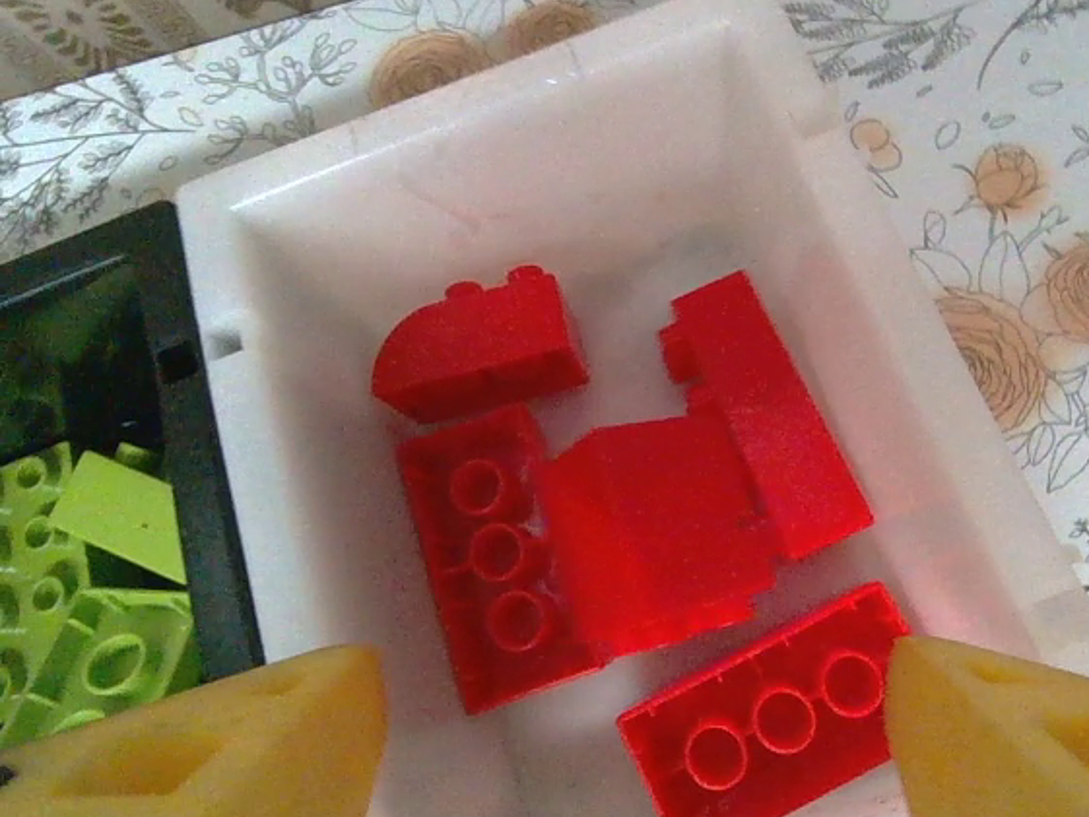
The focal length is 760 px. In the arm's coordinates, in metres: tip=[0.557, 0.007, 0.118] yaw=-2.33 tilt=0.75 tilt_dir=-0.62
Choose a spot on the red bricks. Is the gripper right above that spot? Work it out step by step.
Red bricks: pixel (641, 528)
Going straight down, the gripper lands at: (683, 655)
Gap right in the image ≈ -0.006 m
Gap up in the image ≈ 0.026 m
Image right, in the arm's axes = (cos(yaw), sin(yaw)) = (cos(-2.33), sin(-2.33)) = (-0.688, -0.725)
Image up, in the arm's axes = (-sin(yaw), cos(yaw)) = (0.725, -0.688)
Move = gap right × image right + gap up × image up = -0.006 × (-0.688, -0.725) + 0.026 × (0.725, -0.688) = (0.023, -0.014) m
New position = tip + move = (0.557, 0.007) + (0.023, -0.014) = (0.580, -0.007) m
Length of the move = √(0.023² + (-0.014)²) = 0.027 m
Lined up (within 0.02 m)? 0.027 ≥ 0.02, so no
